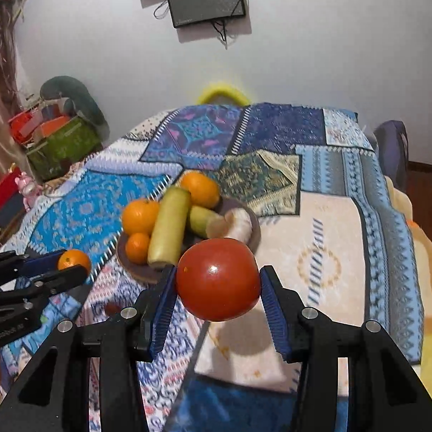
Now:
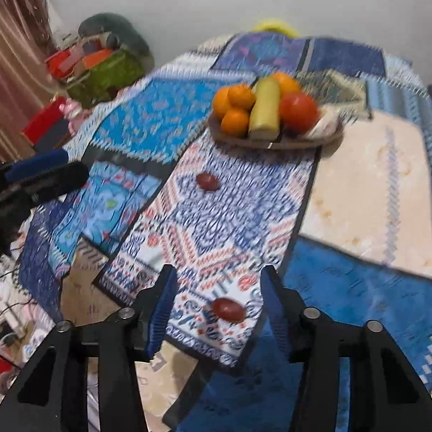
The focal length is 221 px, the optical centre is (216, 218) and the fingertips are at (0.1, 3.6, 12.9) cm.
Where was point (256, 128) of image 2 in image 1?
[152, 261]
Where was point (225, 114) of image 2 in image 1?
[129, 239]
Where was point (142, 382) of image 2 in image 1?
out of view
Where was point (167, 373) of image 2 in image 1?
out of view
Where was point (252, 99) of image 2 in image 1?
[153, 221]
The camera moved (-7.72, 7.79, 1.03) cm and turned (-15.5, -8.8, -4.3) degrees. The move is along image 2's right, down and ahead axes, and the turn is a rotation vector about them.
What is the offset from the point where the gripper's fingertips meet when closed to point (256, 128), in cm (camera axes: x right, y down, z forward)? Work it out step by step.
In image 1: (152, 261)
Lens distortion: too large to triangulate
Estimated depth ≈ 22.7 cm
Right of the camera ≈ 4.4 cm
Down from the camera ≈ -10.0 cm
From the fingertips = (right, down, depth) - fingertips = (4.4, -10.0, 22.7) - (0.1, 3.6, 12.9) = (4.3, -13.6, 9.8) cm
Between the fingers? no
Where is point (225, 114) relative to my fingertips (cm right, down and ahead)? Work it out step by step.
In image 1: (129, 239)
Lens distortion: too large to triangulate
Estimated depth ≈ 25.1 cm
Right of the camera ≈ 1.1 cm
Down from the camera ≈ -12.9 cm
From the fingertips = (right, down, depth) - fingertips = (1.1, -12.9, 25.1) - (0.1, 3.6, 12.9) = (1.0, -16.5, 12.2) cm
Between the fingers? no
